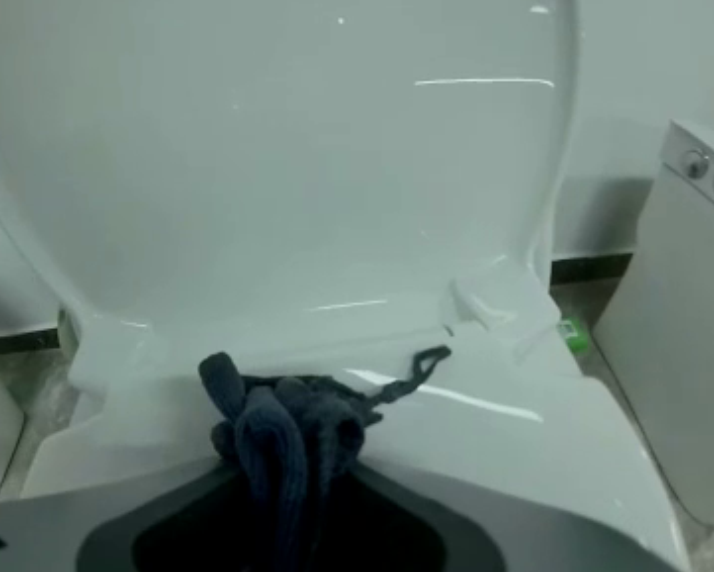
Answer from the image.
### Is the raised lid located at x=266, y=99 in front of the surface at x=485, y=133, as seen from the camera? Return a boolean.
true

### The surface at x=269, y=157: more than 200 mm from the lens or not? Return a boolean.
false

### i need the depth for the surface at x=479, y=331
167 mm

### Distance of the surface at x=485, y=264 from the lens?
187 mm

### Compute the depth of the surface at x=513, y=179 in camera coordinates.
162 mm

